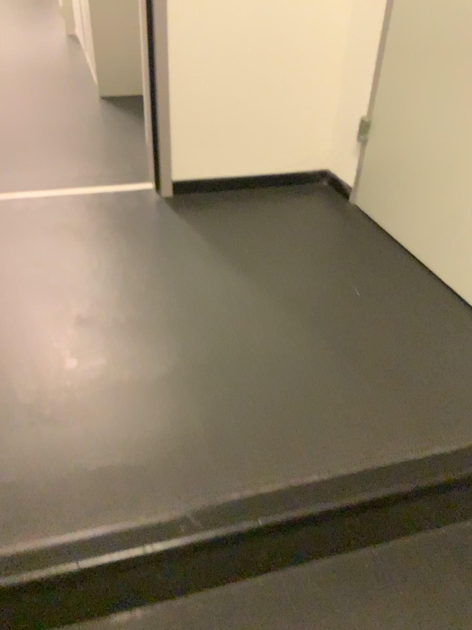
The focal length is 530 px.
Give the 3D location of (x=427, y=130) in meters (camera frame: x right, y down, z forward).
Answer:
(0.49, -0.46, 1.35)

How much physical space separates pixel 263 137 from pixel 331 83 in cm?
28

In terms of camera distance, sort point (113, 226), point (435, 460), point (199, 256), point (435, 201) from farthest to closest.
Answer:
point (113, 226)
point (199, 256)
point (435, 201)
point (435, 460)

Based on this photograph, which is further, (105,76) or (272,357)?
(105,76)

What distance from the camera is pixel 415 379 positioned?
110 cm

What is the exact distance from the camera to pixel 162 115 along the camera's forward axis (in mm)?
1631

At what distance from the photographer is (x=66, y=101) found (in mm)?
2762

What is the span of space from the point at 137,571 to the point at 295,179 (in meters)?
1.44

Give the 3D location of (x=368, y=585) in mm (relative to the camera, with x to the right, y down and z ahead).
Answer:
(232, 480, 915)

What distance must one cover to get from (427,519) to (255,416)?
0.38m

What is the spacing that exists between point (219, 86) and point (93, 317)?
2.86ft

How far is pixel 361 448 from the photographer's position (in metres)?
0.94

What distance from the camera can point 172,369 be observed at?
1.09 meters

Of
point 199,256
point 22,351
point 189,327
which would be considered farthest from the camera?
point 199,256

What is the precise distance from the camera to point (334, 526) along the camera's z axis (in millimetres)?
901

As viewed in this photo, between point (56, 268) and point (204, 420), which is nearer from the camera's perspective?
point (204, 420)

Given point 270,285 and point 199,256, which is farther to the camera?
point 199,256

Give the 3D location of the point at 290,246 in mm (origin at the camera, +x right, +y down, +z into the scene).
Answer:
(161, -182, 1546)

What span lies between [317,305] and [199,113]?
78 centimetres

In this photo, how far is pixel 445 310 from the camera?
1.31 metres

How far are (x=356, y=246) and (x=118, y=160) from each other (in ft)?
3.39

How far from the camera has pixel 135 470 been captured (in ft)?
2.89

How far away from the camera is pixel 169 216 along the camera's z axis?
1672 mm
